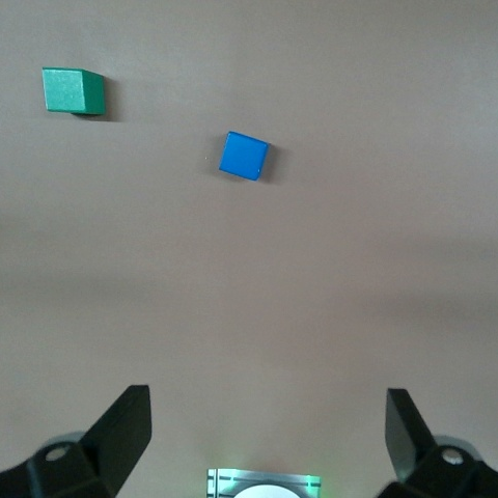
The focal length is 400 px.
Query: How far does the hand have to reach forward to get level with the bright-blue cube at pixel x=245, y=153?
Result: Looks like 0.353 m.
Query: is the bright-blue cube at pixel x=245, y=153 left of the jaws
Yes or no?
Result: yes
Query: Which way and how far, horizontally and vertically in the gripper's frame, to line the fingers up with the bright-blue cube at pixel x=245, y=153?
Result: Shift 0.053 m left and 0.141 m up.
